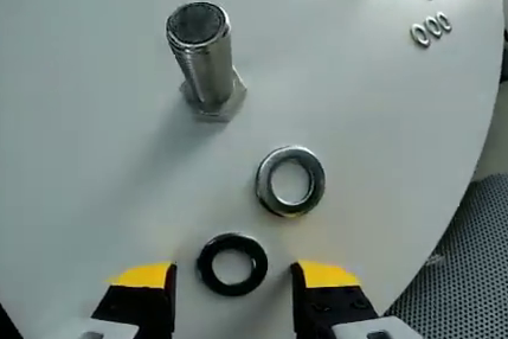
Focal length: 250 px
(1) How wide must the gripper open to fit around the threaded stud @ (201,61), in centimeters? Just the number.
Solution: 1.8
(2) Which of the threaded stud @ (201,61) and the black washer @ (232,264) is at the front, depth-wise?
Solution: threaded stud
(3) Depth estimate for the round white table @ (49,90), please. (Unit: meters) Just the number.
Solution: 0.134
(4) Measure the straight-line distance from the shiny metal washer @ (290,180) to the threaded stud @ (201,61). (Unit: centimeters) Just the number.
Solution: 7.8
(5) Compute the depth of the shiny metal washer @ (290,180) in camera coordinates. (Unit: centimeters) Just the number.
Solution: 12.7
